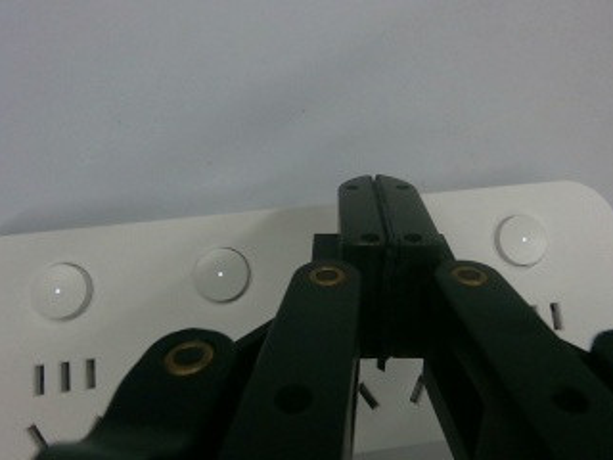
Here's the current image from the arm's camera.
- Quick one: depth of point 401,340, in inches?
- 3.4 inches.
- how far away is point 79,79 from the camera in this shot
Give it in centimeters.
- 16.0 centimeters.
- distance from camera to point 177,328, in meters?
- 0.115 meters.
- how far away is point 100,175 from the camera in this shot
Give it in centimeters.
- 15.4 centimeters.
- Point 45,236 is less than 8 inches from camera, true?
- Yep.
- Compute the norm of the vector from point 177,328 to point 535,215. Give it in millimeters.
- 106 millimeters.
